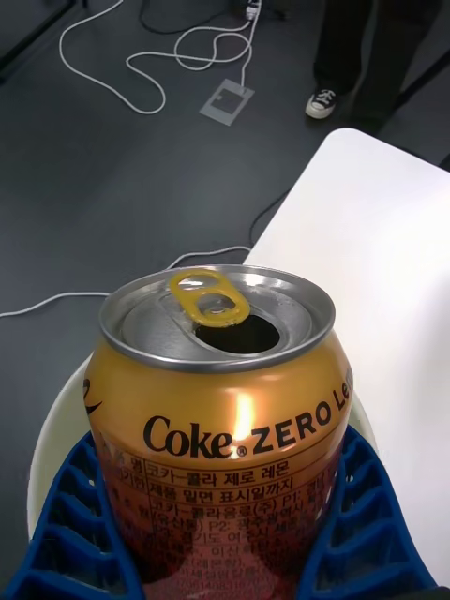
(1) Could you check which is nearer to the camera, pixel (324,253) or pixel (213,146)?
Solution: That's pixel (324,253).
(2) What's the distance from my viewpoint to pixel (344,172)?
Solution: 58 cm, roughly.
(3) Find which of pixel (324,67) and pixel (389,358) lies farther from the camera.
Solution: pixel (324,67)
